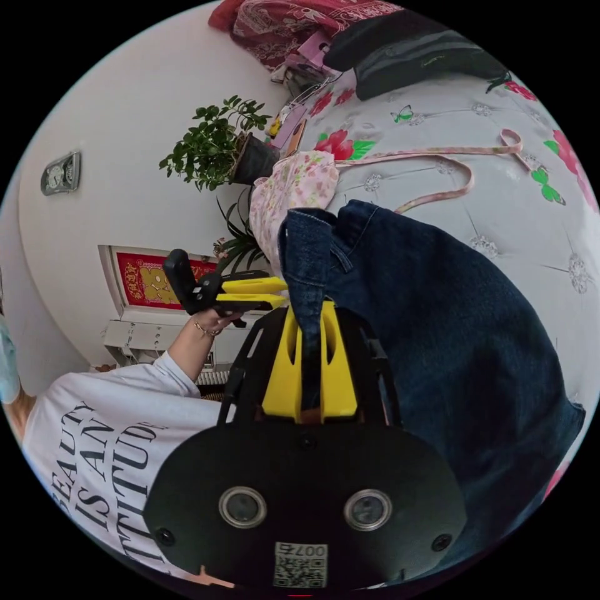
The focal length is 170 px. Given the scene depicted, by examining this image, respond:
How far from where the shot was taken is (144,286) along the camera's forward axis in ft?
4.45

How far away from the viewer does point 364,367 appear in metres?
0.07

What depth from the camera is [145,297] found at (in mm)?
1446

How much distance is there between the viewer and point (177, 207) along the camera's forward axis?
903mm

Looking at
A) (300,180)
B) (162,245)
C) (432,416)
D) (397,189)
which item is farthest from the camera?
(162,245)

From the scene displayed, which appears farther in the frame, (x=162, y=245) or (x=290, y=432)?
(x=162, y=245)

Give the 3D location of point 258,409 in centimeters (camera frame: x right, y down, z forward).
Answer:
(-1.7, 3.9, 5.9)

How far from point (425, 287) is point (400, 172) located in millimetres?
175

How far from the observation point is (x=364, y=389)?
64 millimetres

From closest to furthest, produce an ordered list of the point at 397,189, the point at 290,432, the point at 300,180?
the point at 290,432, the point at 397,189, the point at 300,180

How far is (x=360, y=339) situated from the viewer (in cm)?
8.6

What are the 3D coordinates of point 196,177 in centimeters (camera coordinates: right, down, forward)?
(-36.3, -44.2, 44.4)

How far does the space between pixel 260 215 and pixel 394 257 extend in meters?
0.40

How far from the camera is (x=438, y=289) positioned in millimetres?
119

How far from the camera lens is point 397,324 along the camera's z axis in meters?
0.15

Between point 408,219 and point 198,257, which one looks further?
point 198,257

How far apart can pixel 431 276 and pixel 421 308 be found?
29 millimetres

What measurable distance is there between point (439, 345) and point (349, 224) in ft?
0.51

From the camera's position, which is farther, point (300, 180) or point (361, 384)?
point (300, 180)

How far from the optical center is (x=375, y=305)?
17.4cm

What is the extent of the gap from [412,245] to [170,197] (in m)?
1.36

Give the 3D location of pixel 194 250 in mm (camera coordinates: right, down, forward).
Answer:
(-843, -434, 1195)

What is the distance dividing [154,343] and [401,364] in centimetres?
217.1
